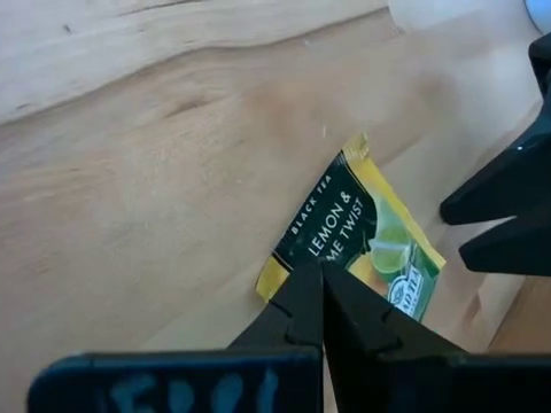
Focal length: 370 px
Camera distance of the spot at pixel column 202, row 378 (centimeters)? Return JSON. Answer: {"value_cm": 3.6}
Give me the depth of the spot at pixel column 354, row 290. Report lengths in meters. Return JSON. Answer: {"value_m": 0.083}
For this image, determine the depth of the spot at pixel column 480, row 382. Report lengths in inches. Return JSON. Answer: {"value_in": 1.4}
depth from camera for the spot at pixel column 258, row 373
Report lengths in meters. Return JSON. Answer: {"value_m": 0.036}
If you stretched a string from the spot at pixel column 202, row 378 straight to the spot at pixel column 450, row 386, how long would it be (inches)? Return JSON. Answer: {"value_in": 1.0}
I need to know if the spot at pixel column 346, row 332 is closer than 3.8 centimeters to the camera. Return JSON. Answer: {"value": false}
